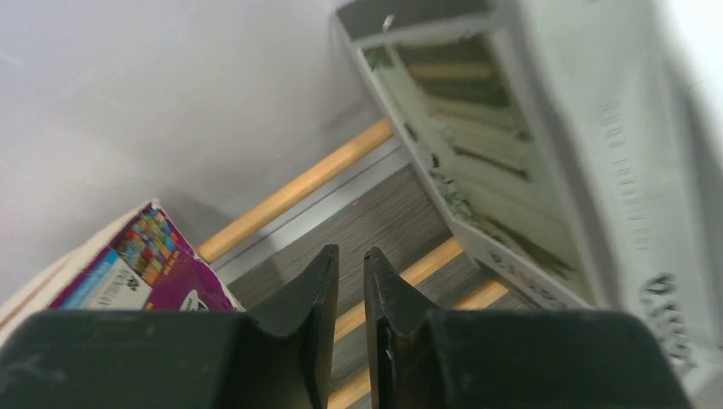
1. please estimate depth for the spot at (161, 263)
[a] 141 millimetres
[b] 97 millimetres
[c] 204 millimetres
c
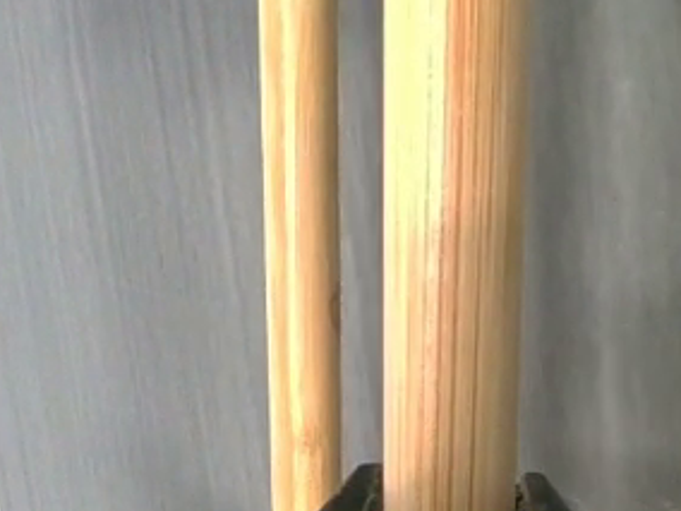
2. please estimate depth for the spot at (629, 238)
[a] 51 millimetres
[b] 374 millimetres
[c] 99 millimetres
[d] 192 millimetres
d
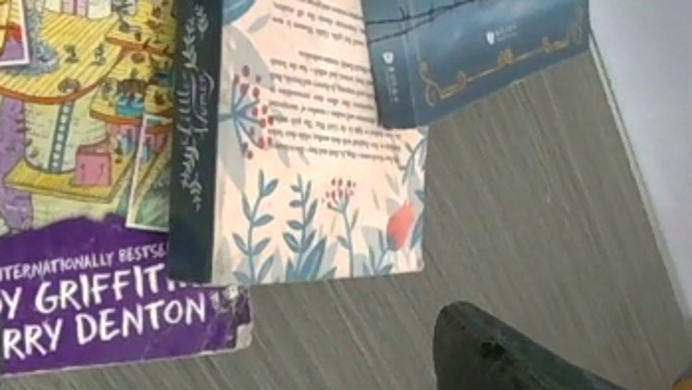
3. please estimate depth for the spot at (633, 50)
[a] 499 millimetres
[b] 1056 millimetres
a
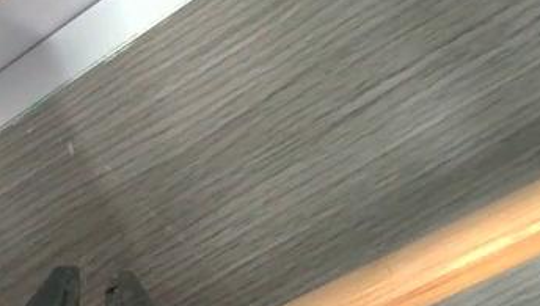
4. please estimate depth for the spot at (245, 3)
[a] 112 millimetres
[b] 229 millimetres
b
